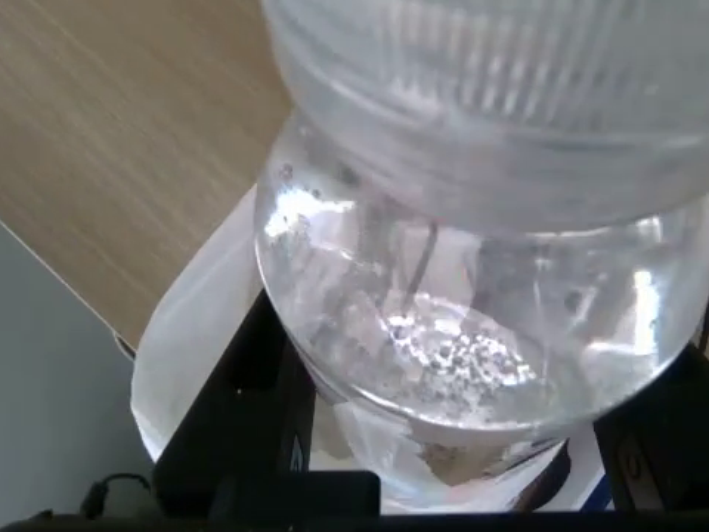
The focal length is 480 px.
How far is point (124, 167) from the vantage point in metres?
0.33

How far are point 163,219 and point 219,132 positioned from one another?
0.07 m

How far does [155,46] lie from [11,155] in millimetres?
123

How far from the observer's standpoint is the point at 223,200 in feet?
1.06

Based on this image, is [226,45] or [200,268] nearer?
[200,268]

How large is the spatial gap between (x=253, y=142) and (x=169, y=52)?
98 mm

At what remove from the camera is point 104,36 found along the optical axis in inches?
14.22

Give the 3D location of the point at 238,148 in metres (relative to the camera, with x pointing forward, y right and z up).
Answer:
(0.338, -0.078, 0.081)

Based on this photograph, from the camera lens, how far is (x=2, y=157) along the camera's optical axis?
0.32 meters

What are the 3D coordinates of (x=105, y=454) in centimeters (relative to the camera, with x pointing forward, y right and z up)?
(82.8, -40.8, -31.1)

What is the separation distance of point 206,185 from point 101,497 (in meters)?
0.74

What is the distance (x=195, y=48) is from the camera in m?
0.36

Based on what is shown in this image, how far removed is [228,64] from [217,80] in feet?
0.06

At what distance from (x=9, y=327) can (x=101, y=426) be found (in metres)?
0.24

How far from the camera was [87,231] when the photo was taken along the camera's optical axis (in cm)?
30.9

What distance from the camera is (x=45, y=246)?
30.4 centimetres

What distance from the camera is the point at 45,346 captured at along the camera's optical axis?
880 mm

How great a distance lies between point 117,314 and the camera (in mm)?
293

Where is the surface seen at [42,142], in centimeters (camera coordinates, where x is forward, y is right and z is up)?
(32.7, -20.1, 8.0)
